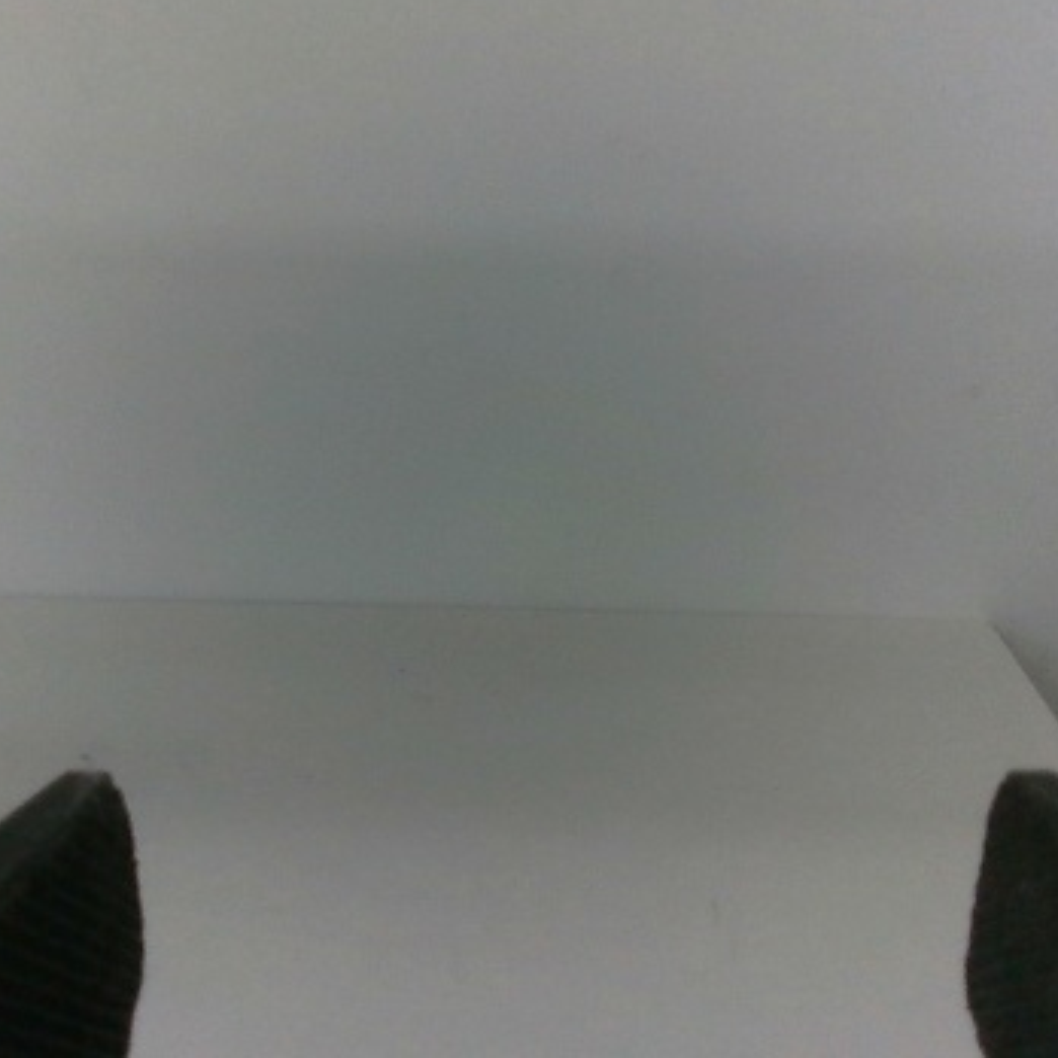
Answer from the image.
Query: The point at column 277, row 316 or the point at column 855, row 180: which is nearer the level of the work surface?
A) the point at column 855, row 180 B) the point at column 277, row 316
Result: B) the point at column 277, row 316
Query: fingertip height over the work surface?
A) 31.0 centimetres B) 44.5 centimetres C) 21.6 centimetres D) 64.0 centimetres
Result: C) 21.6 centimetres
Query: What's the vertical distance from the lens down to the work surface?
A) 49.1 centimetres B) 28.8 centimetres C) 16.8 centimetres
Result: B) 28.8 centimetres
